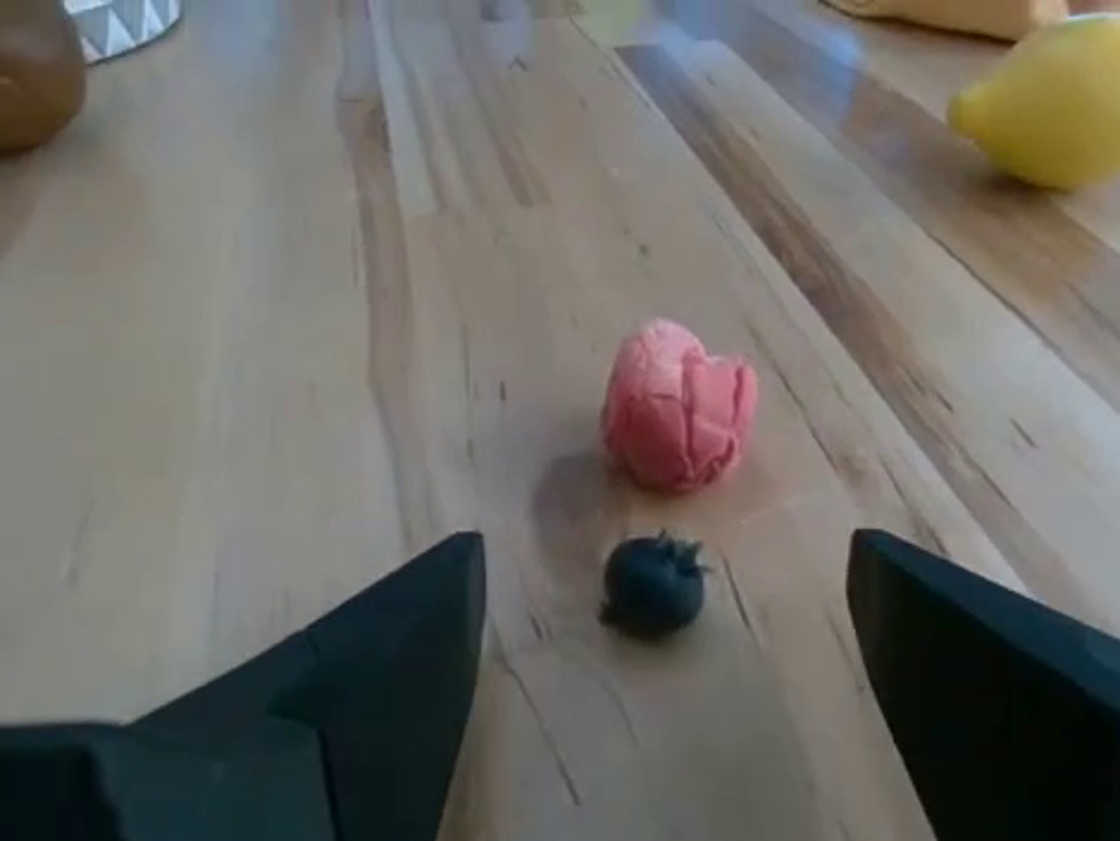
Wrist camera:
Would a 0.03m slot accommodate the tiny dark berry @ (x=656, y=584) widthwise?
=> yes
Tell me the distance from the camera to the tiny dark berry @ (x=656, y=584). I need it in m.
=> ~0.116m
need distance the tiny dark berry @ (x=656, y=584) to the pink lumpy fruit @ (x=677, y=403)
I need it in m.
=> ~0.030m
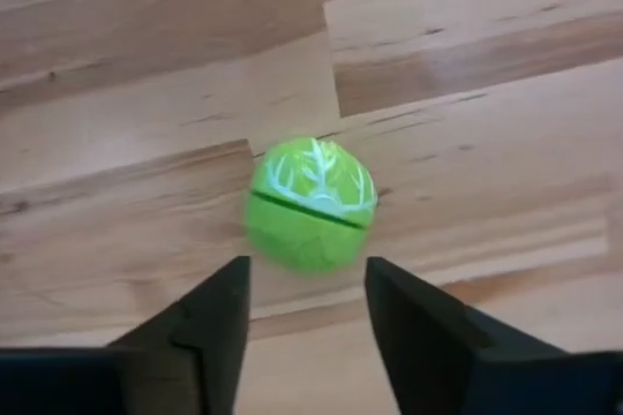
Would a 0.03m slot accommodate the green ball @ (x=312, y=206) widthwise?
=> no
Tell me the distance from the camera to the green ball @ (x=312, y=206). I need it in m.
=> ~0.129m
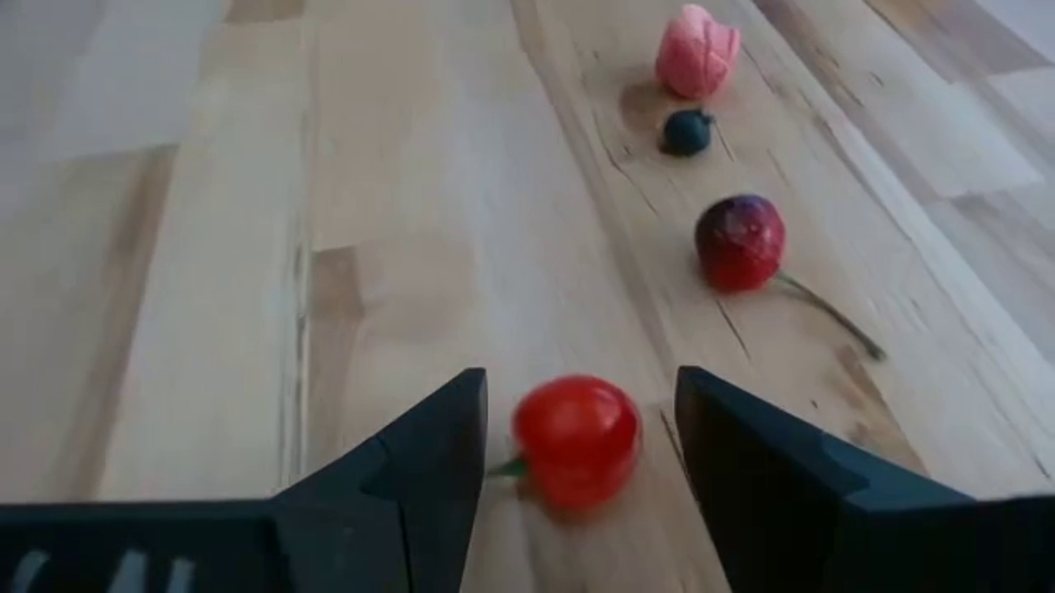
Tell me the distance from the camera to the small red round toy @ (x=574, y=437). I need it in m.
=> ~0.103m
